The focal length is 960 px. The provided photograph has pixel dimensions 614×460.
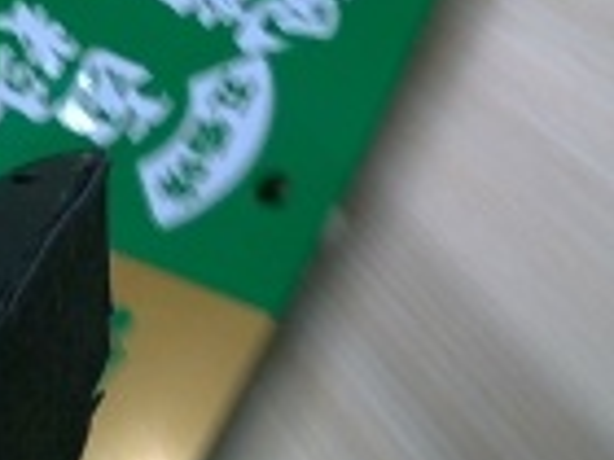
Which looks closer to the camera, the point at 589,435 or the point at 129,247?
the point at 589,435

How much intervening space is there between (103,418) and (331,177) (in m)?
0.060

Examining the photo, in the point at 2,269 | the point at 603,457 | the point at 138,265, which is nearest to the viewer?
the point at 2,269

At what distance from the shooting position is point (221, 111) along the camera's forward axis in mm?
195

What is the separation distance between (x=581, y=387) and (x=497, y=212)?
3.6 centimetres

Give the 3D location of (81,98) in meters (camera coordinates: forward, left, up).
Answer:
(0.207, 0.050, 0.029)

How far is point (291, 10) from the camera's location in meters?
0.201

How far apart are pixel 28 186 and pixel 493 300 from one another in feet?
0.350

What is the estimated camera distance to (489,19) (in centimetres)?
19.9

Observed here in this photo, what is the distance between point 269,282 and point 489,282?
40mm

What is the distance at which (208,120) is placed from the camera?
0.640 ft

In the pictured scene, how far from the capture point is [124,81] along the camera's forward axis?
20.6 centimetres

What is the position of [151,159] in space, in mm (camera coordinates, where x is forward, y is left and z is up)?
(196, 32, 15)

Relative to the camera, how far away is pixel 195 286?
0.179m

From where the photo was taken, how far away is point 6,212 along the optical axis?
0.276 ft

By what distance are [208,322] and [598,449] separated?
0.230 ft

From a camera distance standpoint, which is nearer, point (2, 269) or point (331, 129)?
point (2, 269)

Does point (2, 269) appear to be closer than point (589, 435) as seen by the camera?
Yes

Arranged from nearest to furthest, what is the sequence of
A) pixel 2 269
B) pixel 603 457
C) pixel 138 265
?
pixel 2 269 < pixel 603 457 < pixel 138 265

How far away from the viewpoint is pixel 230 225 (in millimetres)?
183

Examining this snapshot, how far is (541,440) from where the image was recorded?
0.541 feet

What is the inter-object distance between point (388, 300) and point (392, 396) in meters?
0.018

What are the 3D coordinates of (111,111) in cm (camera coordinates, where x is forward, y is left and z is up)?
(20.4, 4.2, 2.6)
